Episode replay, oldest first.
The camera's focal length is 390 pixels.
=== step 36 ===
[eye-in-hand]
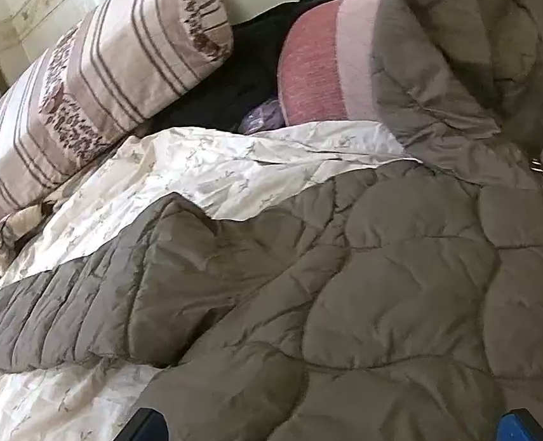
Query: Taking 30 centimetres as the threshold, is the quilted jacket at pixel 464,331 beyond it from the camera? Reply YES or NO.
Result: NO
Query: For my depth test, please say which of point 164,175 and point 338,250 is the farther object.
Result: Point 164,175
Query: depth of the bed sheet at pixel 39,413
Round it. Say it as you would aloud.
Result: Twenty-five centimetres
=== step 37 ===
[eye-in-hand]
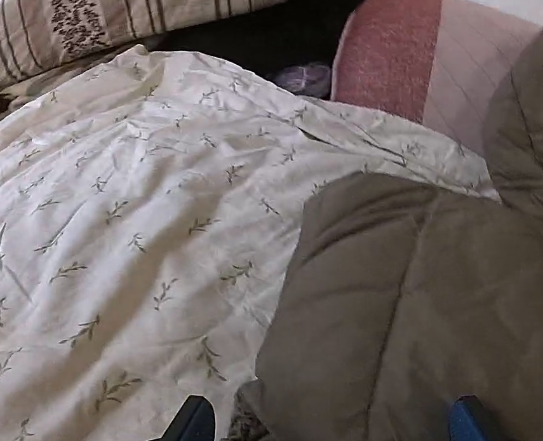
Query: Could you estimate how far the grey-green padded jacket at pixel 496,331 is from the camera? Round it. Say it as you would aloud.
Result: Thirteen centimetres
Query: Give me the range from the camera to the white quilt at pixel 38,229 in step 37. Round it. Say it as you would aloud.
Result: Twenty-seven centimetres
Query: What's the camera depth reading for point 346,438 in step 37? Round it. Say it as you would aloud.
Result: Twelve centimetres
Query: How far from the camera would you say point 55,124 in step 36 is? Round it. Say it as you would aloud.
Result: Fifty-five centimetres
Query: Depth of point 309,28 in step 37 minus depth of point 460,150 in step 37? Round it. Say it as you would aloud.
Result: Ten centimetres
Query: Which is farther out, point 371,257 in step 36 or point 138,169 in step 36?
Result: Point 138,169 in step 36
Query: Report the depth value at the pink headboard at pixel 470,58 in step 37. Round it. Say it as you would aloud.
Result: Thirty-five centimetres
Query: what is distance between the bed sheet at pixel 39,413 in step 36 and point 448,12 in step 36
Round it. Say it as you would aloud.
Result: Forty-nine centimetres
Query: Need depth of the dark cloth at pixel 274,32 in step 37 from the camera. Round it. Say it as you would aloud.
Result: Forty-six centimetres
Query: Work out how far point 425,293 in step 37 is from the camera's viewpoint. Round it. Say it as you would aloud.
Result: Fifteen centimetres
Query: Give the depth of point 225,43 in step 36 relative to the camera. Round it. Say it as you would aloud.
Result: Fifty-three centimetres
